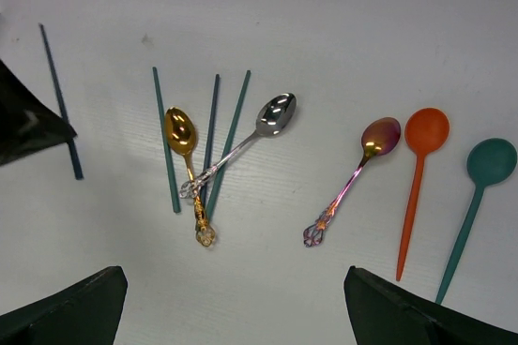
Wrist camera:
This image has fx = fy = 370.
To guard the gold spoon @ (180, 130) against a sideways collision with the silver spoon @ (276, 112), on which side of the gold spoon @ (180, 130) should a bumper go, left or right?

right

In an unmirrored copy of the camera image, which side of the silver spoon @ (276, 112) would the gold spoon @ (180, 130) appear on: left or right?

left

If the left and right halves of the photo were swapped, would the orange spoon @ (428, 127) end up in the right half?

no

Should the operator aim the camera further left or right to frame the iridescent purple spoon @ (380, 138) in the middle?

right

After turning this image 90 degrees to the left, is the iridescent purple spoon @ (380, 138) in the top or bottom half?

top

